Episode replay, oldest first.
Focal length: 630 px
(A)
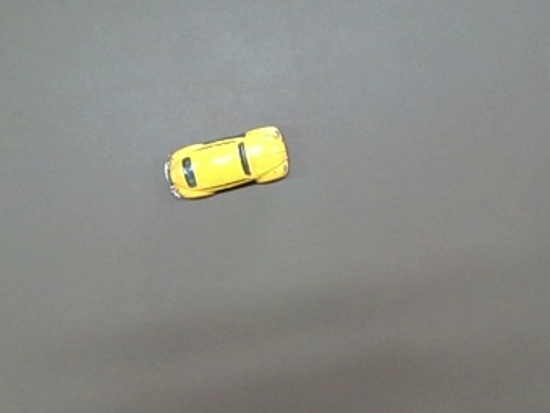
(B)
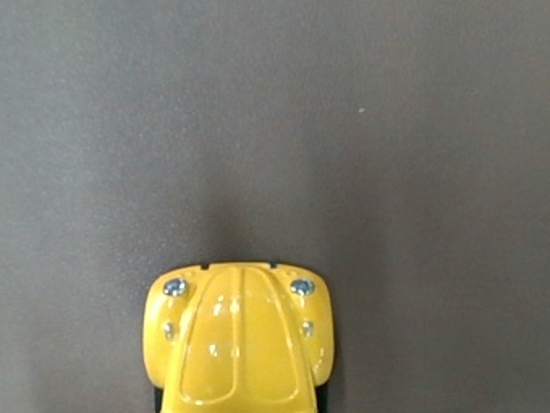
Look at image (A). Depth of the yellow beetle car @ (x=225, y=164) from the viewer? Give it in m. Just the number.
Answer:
0.559
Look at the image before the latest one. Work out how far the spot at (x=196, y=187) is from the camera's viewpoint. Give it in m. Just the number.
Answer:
0.565
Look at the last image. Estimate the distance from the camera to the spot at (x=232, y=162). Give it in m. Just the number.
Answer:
0.168
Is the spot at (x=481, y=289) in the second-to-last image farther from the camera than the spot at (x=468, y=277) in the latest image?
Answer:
Yes.
